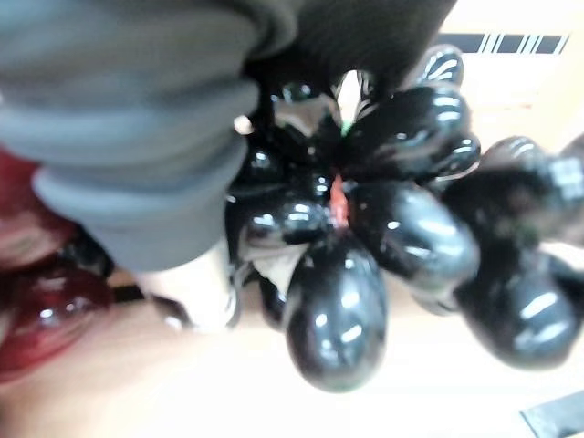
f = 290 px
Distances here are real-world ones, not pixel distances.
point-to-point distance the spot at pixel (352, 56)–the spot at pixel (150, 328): 13.6 centimetres.
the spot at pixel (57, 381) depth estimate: 12.6 centimetres.
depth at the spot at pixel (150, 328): 13.7 centimetres.
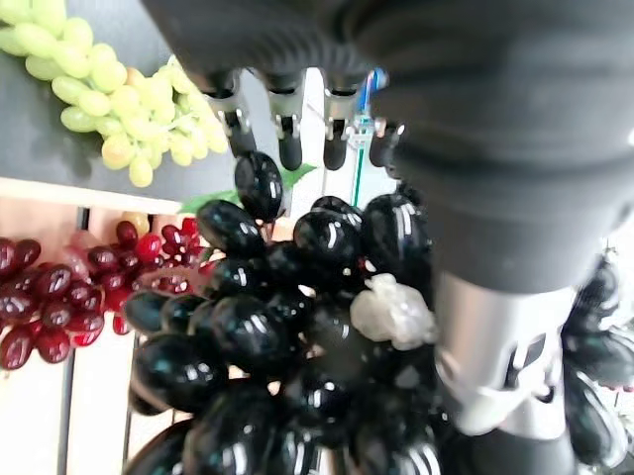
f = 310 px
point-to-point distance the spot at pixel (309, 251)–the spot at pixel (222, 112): 7.2 centimetres.
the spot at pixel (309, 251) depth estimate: 10.9 centimetres.
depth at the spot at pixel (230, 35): 6.8 centimetres.
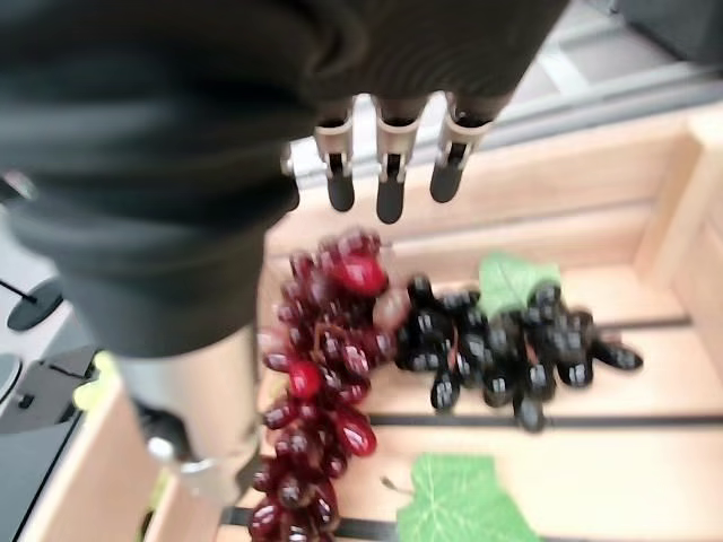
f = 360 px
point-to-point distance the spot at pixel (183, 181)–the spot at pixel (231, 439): 5.8 centimetres.
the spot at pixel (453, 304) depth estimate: 26.5 centimetres.
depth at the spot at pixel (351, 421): 22.9 centimetres.
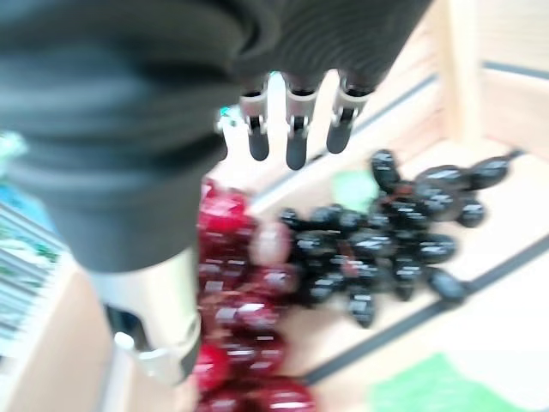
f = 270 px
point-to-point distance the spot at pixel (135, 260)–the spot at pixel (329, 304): 17.4 centimetres.
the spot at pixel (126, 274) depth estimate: 6.4 centimetres.
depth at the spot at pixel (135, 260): 6.3 centimetres.
